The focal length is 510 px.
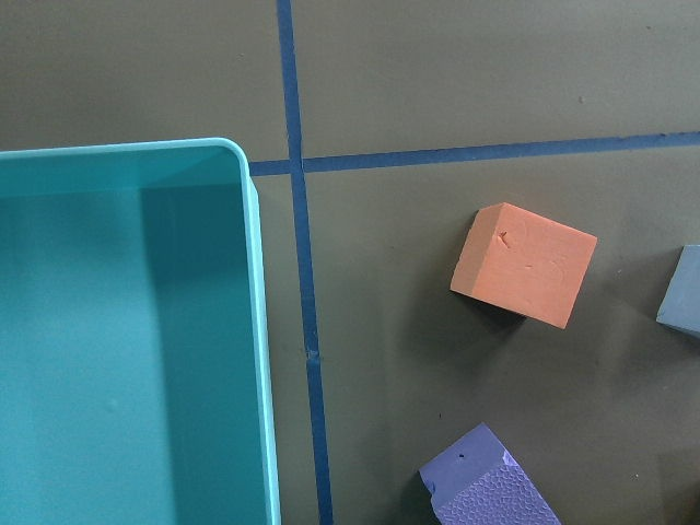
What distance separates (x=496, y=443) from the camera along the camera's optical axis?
338mm

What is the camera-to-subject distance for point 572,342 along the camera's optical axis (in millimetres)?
373

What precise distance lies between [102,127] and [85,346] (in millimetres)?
151

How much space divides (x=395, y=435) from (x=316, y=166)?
20.1cm

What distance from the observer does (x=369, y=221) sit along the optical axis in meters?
0.360

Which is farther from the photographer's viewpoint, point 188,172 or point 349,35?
point 349,35

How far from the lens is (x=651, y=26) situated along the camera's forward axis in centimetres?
36.5

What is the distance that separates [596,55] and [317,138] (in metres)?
0.209

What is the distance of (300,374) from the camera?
14.28 inches

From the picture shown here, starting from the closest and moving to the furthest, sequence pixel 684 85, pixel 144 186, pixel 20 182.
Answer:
pixel 20 182, pixel 144 186, pixel 684 85

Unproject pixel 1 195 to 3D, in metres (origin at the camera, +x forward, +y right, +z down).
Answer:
(0.341, -0.235, -0.047)

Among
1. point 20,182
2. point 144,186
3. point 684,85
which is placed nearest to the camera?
point 20,182

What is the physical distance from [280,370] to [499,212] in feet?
0.602

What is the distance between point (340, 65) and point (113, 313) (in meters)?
0.234

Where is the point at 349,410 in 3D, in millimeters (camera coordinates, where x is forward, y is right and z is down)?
(366, -1, 104)

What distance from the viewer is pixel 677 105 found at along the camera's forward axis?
1.208 ft

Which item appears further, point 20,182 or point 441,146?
point 441,146

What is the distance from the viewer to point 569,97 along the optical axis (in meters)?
0.364

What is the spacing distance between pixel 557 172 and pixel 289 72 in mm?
203

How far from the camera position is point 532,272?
30.8 centimetres

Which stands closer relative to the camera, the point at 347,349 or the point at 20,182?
the point at 20,182

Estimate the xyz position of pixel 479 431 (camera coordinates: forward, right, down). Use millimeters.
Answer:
(364, 92, 119)

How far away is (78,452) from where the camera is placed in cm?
35.5
